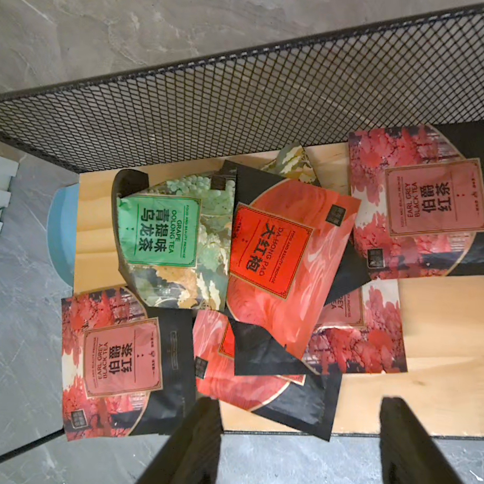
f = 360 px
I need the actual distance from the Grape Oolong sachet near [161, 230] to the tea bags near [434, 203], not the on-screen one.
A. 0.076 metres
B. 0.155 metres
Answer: B. 0.155 metres
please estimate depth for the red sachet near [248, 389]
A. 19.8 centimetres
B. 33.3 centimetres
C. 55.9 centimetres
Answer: A. 19.8 centimetres
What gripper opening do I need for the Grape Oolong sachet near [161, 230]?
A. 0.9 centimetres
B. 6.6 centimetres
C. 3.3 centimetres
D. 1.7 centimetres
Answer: B. 6.6 centimetres
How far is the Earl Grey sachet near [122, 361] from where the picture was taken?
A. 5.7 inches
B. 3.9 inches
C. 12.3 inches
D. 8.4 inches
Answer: D. 8.4 inches
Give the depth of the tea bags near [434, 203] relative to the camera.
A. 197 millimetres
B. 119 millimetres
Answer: A. 197 millimetres
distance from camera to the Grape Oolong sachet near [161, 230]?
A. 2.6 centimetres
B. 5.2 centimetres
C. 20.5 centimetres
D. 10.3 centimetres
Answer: C. 20.5 centimetres
